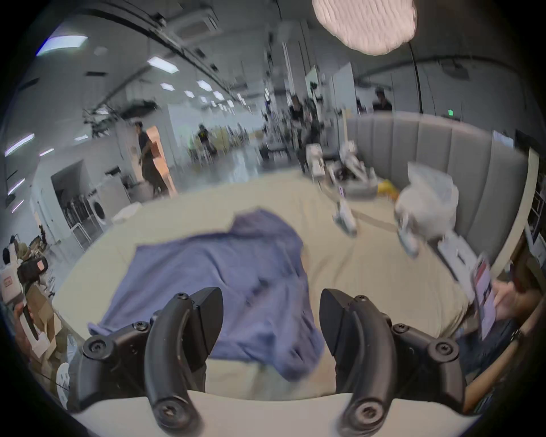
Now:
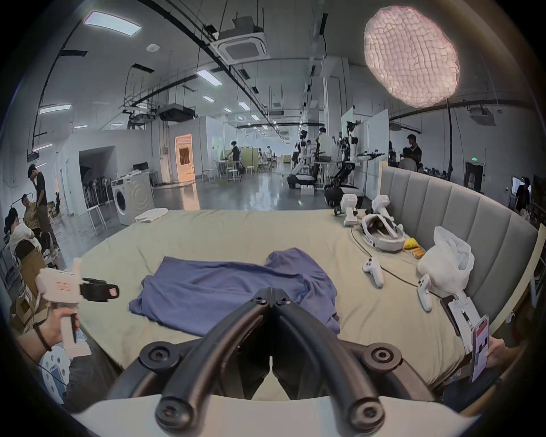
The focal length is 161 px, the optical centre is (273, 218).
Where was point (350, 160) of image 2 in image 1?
[317, 119]
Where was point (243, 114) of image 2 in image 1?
[206, 95]
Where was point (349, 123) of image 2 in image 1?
[312, 84]
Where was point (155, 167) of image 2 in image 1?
[128, 169]
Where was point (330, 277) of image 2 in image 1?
[296, 231]
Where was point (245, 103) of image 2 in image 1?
[206, 83]
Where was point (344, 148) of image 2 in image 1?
[310, 108]
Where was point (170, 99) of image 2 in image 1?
[128, 97]
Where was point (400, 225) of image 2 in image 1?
[371, 169]
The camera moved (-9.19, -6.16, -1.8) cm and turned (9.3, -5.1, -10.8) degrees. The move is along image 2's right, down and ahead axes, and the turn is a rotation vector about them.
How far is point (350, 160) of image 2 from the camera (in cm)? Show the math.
Same point in image 1: (317, 119)
Lens distortion: too large to triangulate
Depth by eye ≈ 236.9 cm
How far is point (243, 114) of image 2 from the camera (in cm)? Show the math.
Same point in image 1: (206, 95)
Lens distortion: too large to triangulate
Depth by eye ≈ 631.5 cm
